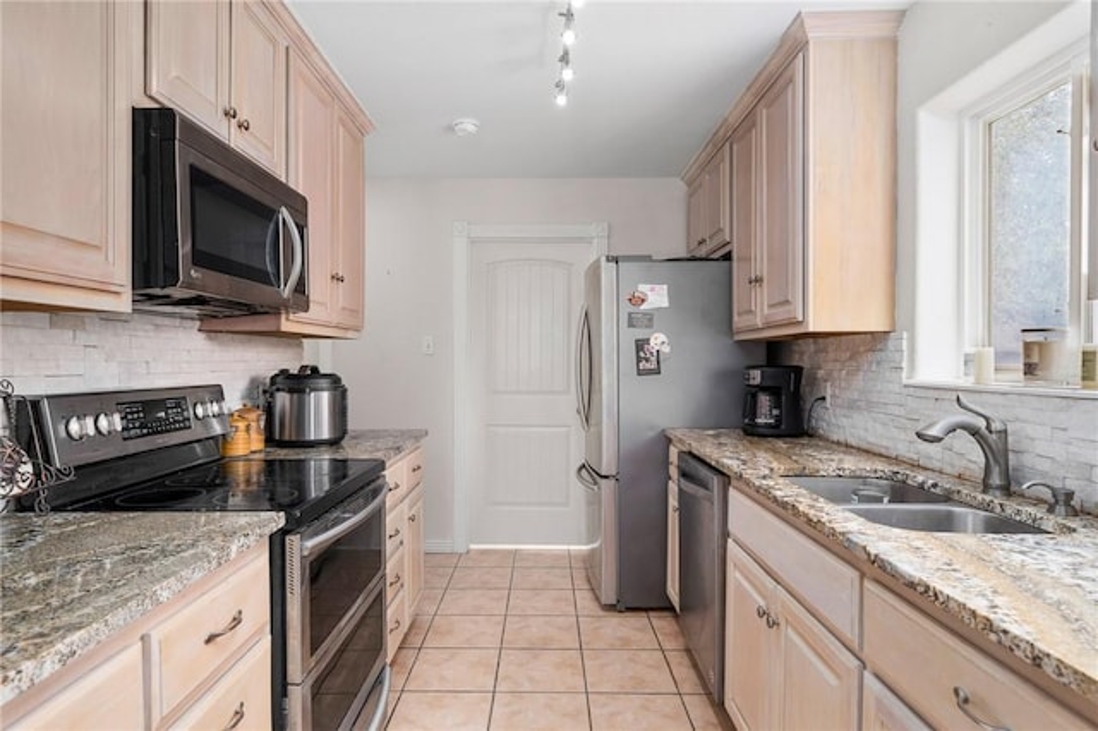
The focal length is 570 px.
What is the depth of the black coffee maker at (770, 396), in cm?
236.3
